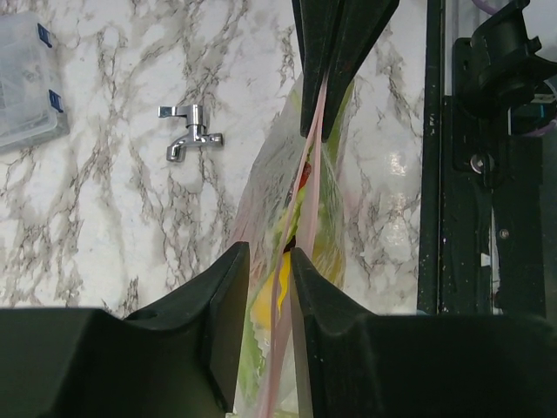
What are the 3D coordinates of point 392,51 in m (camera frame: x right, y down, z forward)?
(0.166, -0.241, 0.505)

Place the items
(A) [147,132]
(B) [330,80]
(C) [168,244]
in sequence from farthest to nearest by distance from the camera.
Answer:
(A) [147,132] → (C) [168,244] → (B) [330,80]

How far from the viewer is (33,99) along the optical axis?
0.496 meters

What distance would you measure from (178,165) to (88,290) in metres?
0.217

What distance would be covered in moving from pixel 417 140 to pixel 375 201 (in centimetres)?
10.7

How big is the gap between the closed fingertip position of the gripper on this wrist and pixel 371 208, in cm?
34.0

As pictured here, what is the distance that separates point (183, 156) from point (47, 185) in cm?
21.4

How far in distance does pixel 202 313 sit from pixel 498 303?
1.512 ft

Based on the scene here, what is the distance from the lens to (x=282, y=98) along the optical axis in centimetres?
50.4

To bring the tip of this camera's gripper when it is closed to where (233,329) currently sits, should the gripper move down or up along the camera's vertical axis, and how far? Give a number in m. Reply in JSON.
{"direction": "down", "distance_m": 0.020}

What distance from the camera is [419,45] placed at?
0.503 metres

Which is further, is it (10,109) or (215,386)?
(10,109)

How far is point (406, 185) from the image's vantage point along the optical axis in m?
0.465

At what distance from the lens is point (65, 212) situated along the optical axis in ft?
1.639

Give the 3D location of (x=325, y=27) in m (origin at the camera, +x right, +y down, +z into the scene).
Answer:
(0.017, -0.070, 0.127)

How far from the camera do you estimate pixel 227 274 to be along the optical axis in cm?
10.7

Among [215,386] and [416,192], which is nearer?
[215,386]

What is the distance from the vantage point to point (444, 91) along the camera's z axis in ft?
1.599

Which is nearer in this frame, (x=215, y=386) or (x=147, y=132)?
(x=215, y=386)

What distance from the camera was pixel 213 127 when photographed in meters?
0.505

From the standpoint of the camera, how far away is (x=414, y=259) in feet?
1.460

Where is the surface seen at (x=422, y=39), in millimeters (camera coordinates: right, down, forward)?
(212, -259, 505)

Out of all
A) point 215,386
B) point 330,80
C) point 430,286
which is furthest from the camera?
point 430,286

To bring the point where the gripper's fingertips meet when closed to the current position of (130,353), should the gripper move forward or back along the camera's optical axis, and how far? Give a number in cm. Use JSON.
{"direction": "back", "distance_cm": 10.5}

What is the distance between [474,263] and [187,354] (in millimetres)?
465

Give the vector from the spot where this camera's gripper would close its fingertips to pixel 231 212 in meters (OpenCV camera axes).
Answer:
(-0.062, -0.019, 0.328)

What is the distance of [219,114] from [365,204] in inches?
9.88
